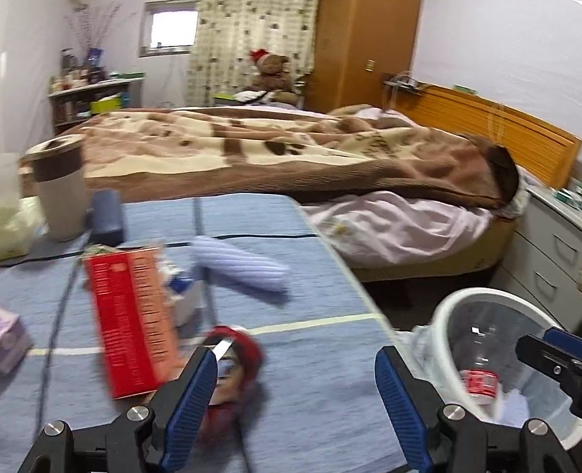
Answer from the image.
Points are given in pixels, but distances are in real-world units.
Judging from the image, how far is point [432, 30] from point [218, 288]? Round it.
Answer: 91 in
Tell me if point [171, 258] is nearer to the camera than 20 in.
Answer: yes
How far away does point [218, 288] sit from the point where this was shot? Round it.
Answer: 12 in
Which is nearest the camera out of point [303, 434] and point [435, 304]?
Answer: point [303, 434]
Which object lies further away from the lens, point [395, 124] or point [148, 296]?
Answer: point [395, 124]
Tell me the distance from the viewpoint to point [432, 30]. Round it.
Answer: 65 in
